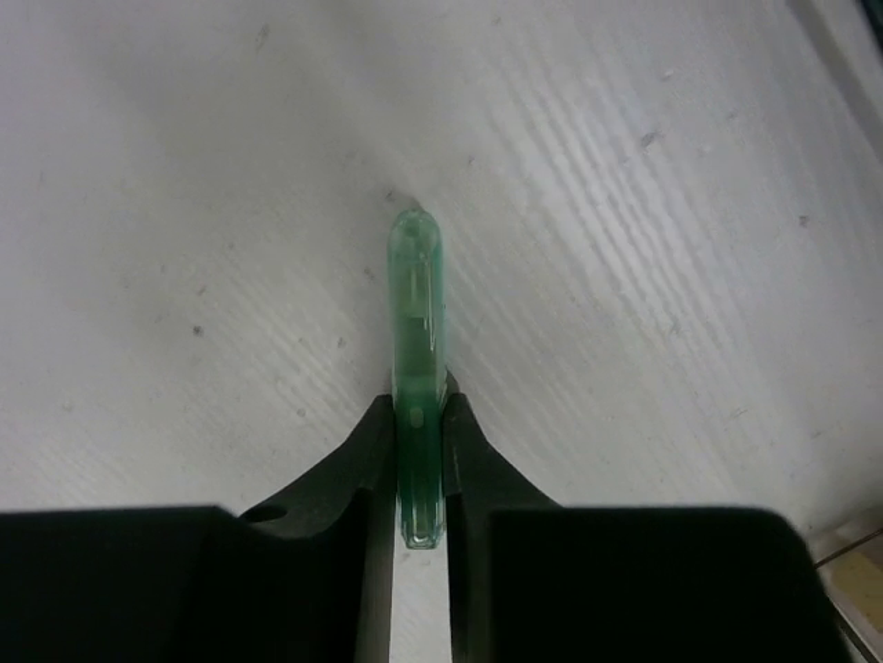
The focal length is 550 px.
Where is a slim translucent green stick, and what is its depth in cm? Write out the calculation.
Location: (415, 238)
Opposite edges: (413, 210), (425, 547)
Span in the image = √((425 - 413)² + (547 - 210)²) = 337 px
Physical span ≈ 8.4 cm
Depth = focal length · physical span / span in the image = 550 · 8.4 / 337 = 13.7 cm
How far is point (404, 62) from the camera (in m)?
0.119
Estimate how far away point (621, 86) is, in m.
0.121
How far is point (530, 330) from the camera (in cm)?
14.4
